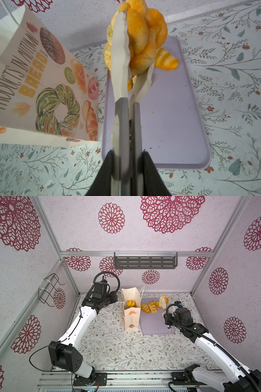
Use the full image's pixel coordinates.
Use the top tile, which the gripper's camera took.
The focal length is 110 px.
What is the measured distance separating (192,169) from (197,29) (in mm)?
405

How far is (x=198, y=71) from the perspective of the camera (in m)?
0.327

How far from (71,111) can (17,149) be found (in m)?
0.394

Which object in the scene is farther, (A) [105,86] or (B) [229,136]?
(A) [105,86]

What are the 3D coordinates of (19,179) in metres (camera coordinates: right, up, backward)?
(-0.381, -0.262, -0.375)

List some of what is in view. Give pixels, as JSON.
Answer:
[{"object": "knotted bun", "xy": [142, 34]}]

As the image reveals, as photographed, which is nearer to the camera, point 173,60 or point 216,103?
point 216,103

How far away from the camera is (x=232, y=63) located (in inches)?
12.05

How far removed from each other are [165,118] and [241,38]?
0.319m

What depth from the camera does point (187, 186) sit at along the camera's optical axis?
0.798 ft

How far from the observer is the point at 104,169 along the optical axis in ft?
0.209

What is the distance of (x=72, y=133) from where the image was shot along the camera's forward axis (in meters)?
0.242

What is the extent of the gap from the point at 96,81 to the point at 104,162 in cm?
37.1

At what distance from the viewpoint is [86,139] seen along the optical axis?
28.9 centimetres

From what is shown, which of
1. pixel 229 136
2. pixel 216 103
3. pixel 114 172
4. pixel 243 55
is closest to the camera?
pixel 114 172

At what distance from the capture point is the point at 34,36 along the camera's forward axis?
0.611 feet

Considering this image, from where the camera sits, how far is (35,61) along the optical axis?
180 mm

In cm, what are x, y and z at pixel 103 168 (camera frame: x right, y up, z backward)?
(-1.6, -3.8, -6.4)
